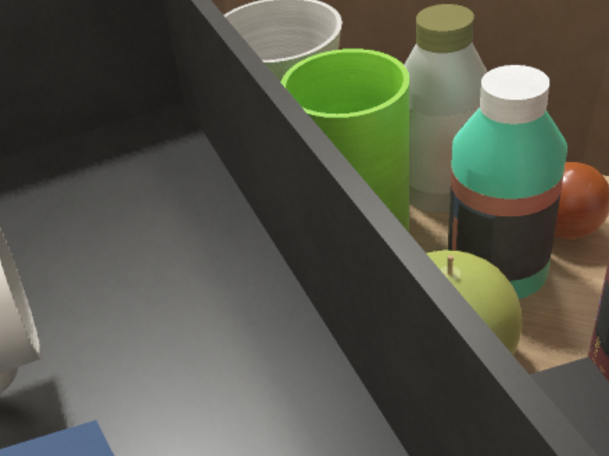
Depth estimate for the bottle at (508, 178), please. 404 mm.
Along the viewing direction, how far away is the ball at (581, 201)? 460 mm.
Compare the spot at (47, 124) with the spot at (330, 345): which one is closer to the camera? The spot at (330, 345).
